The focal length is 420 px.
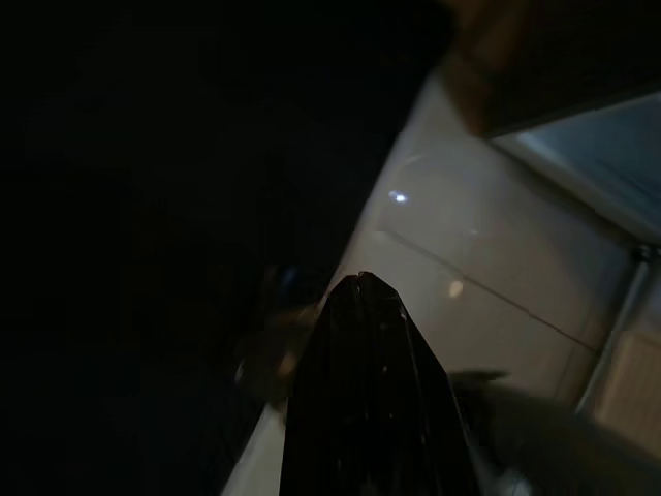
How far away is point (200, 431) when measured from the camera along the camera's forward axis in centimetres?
63.4

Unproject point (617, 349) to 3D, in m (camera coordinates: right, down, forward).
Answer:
(0.594, 0.219, 0.888)

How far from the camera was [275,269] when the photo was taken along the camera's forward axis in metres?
0.67

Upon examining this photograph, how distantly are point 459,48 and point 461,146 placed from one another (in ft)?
0.61

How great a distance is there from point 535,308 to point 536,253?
0.11 meters

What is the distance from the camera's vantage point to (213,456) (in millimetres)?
642

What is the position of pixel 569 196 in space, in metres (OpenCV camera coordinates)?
(0.489, -0.103, 0.881)

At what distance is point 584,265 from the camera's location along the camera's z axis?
2.900 feet

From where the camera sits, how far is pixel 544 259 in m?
0.85

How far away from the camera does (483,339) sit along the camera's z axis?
0.81 m

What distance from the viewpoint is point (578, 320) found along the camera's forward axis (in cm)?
87.5

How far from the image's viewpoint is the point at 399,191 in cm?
74.8

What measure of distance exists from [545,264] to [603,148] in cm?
24.0

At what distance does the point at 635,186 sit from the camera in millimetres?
803

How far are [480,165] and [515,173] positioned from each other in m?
0.08

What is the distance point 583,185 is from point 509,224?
0.17 metres

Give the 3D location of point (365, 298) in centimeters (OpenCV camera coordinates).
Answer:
(0.6, 1.1, 9.1)

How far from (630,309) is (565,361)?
205mm
